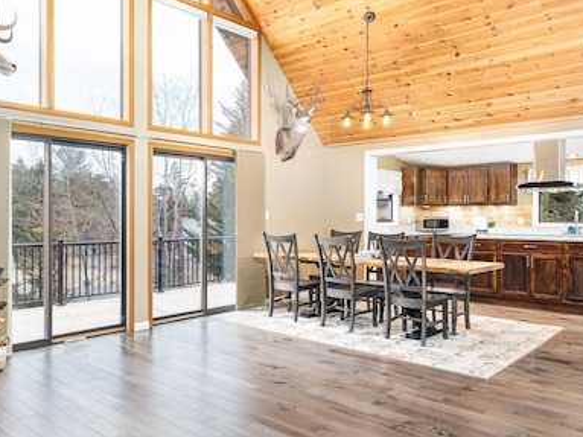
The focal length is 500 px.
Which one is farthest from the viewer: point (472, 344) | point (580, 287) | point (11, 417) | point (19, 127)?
point (580, 287)

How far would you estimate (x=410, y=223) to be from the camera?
1056 centimetres

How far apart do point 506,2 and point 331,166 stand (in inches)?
132

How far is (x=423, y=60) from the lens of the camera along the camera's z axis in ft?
20.6

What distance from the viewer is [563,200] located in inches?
371

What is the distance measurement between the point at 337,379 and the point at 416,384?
1.81 feet

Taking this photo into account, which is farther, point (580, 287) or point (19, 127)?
point (580, 287)

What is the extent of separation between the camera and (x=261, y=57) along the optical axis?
6.93 meters

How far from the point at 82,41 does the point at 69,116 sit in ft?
2.88

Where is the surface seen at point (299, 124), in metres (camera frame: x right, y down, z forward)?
(0.07, -1.32, 7.11)

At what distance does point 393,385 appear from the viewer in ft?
12.2

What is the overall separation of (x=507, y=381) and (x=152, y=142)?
394cm

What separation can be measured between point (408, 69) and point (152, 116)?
3.20 metres

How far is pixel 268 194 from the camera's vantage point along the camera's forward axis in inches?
274

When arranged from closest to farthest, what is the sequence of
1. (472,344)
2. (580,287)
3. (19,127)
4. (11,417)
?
(11,417) < (19,127) < (472,344) < (580,287)

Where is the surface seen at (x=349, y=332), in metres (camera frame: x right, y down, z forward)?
(0.56, 1.17, 5.30)

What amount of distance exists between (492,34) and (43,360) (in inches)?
217

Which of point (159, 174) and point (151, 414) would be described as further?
point (159, 174)

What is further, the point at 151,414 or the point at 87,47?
the point at 87,47

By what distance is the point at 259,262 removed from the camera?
6708mm

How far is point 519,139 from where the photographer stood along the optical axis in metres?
6.76

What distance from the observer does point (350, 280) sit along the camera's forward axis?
5.50 m

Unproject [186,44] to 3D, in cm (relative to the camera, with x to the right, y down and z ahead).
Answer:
(-130, -214, 603)
